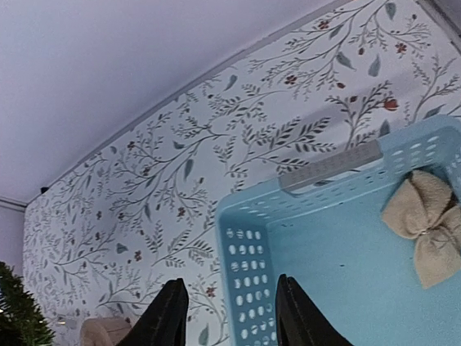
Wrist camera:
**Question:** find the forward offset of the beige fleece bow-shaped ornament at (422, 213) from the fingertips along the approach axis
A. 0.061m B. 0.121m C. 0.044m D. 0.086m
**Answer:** D

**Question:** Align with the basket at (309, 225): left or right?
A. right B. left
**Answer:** A

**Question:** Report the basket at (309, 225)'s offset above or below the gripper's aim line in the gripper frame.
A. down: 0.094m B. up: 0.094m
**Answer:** A

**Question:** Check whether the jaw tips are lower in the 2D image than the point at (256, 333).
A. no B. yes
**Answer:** A

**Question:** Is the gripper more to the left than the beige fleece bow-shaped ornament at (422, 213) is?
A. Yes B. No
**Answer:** A

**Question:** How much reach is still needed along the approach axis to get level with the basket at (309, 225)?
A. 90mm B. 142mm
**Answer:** B

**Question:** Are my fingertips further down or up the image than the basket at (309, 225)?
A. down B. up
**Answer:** A

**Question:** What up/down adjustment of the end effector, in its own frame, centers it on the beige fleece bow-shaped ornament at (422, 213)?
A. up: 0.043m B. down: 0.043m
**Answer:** B

